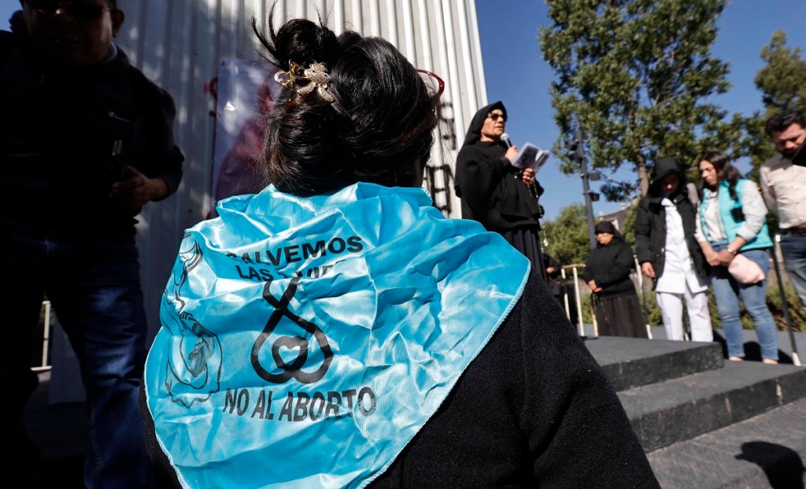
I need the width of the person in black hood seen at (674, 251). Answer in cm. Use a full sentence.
The person in black hood seen at (674, 251) is roughly 51.4 cm across.

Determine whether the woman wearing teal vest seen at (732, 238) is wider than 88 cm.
No.

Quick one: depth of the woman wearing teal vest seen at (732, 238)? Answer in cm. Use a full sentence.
The distance from the camera to the woman wearing teal vest seen at (732, 238) is 423.8 cm.

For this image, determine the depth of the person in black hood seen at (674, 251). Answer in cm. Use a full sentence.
The distance between the lens and the person in black hood seen at (674, 251) is 471.3 cm.

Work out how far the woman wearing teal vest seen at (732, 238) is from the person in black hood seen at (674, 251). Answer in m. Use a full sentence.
The actual distance between the woman wearing teal vest seen at (732, 238) and the person in black hood seen at (674, 251) is close to 0.528 m.

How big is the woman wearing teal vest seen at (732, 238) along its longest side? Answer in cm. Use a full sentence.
Judging from the image, the woman wearing teal vest seen at (732, 238) is about 165.0 cm long.

